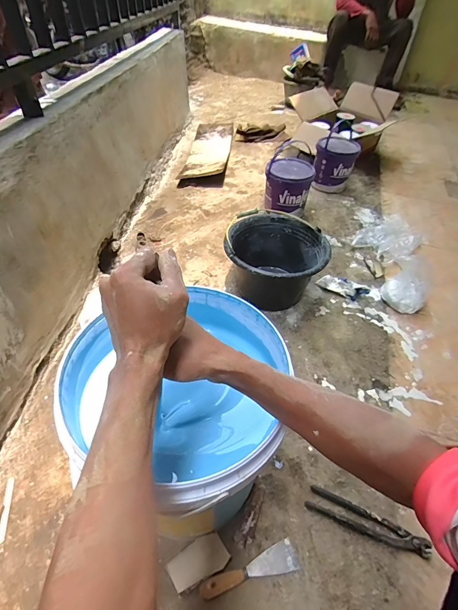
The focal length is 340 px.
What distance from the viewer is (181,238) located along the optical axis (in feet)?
4.188

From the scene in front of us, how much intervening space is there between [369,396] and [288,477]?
29.6 centimetres

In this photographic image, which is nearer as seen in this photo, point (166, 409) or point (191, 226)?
point (166, 409)

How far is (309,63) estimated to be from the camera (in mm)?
2181

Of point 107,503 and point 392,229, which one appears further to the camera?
point 392,229

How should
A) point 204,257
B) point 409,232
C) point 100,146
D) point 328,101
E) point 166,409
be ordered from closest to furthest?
point 166,409, point 100,146, point 204,257, point 409,232, point 328,101

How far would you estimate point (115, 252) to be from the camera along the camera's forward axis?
3.920ft

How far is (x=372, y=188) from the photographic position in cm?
164.4

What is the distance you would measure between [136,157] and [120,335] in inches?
47.50

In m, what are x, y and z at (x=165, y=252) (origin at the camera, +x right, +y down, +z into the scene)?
(-0.066, -0.054, 0.351)

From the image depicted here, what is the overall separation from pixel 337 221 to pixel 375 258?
0.278 m

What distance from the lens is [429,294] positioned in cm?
105.7

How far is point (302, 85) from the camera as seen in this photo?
2.284m

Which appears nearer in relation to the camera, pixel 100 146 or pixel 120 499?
pixel 120 499

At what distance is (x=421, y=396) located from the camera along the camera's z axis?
85.4cm

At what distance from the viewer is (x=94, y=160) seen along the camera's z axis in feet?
3.299

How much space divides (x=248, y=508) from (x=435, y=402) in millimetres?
542

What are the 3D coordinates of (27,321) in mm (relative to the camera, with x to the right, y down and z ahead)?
(-456, 38, 765)

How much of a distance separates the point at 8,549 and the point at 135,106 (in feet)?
4.436

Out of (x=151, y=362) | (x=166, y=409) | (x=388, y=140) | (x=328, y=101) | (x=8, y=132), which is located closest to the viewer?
(x=151, y=362)

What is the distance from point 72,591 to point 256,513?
48.9 centimetres

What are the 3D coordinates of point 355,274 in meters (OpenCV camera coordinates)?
(0.446, -0.108, 1.185)

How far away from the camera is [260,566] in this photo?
592 millimetres
